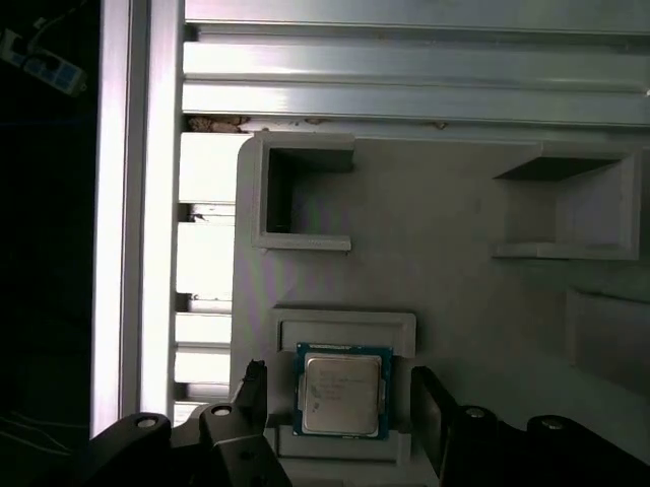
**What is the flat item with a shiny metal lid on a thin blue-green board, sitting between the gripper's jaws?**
a computer processor (CPU)

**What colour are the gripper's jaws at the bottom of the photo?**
black

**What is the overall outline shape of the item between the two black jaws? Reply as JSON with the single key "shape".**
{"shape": "square"}

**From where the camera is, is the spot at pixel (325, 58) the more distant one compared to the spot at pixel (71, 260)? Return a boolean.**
False

